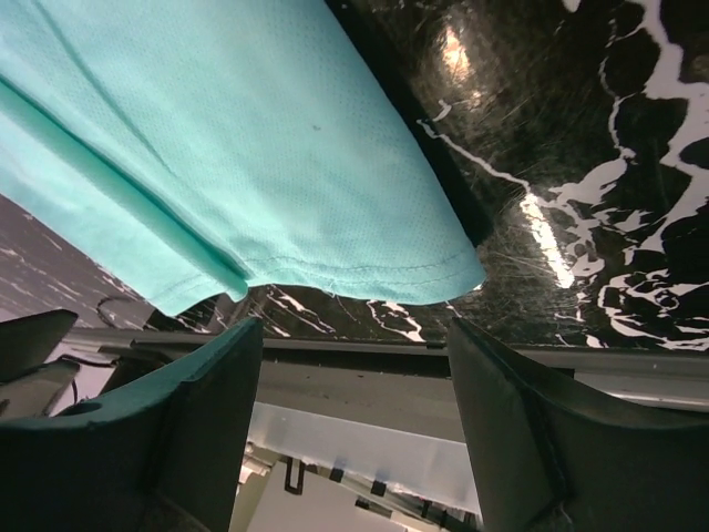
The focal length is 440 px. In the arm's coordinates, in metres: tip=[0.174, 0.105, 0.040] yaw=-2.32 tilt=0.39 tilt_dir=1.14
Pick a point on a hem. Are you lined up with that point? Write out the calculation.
Hem: at (366, 285)
Where the gripper would land: (370, 288)
Error right in the picture ≈ -0.002 m
Error up in the picture ≈ -0.001 m
Picture right, in the arm's axes = (cos(yaw), sin(yaw)) = (cos(-2.32), sin(-2.32)) = (-0.681, -0.732)
Picture up, in the arm's axes = (-sin(yaw), cos(yaw)) = (0.732, -0.681)
Move = error right × picture right + error up × picture up = -0.002 × (-0.681, -0.732) + (-0.001) × (0.732, -0.681) = (0.001, 0.002) m
Target = tip + move = (0.174, 0.105) + (0.001, 0.002) = (0.175, 0.107) m
Length of the move = √(0.001² + 0.002²) = 0.002 m
Lined up (within 0.02 m)? 0.002 < 0.02, so yes
